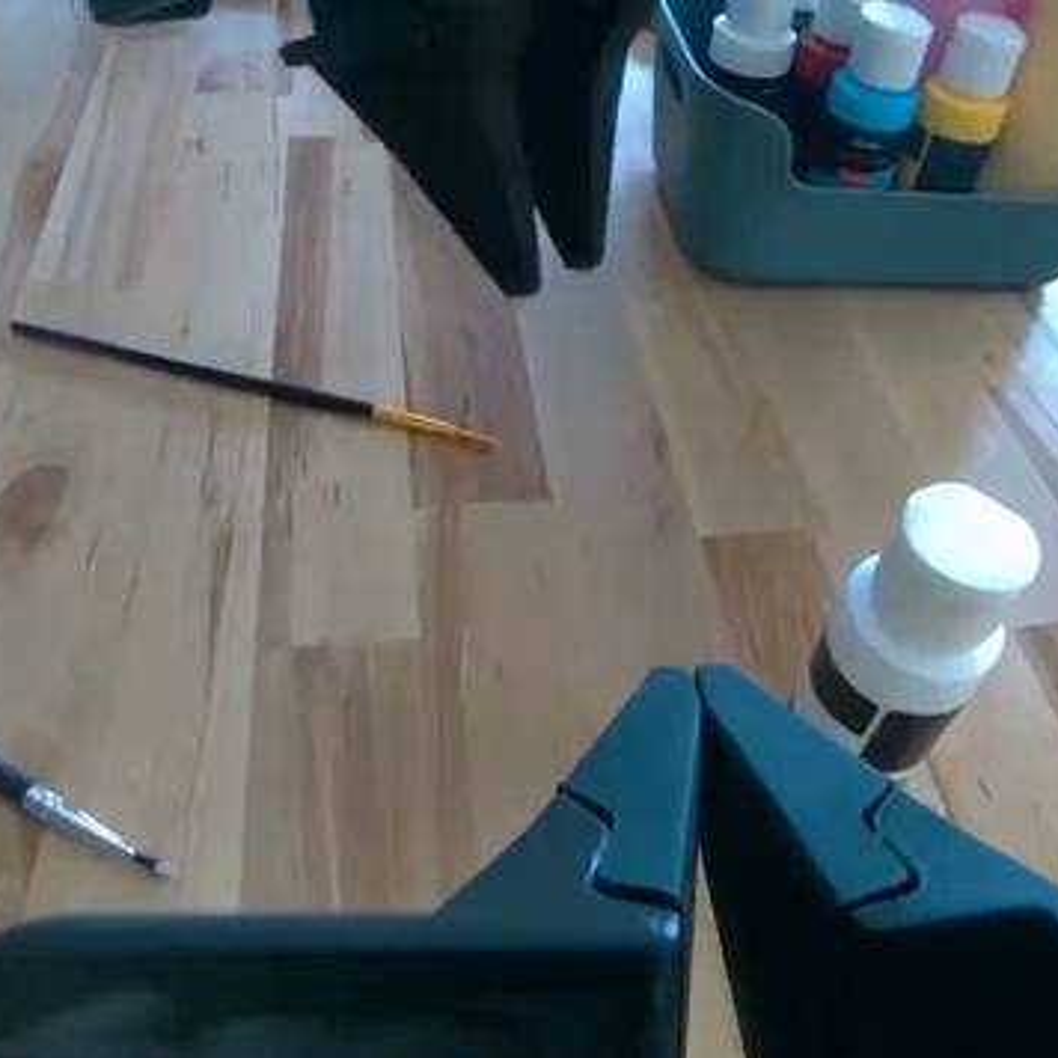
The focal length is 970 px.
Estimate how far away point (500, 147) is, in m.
0.228
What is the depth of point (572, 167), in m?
0.264
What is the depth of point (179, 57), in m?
0.471
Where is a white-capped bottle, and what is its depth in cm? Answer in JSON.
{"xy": [910, 643], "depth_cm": 18.9}
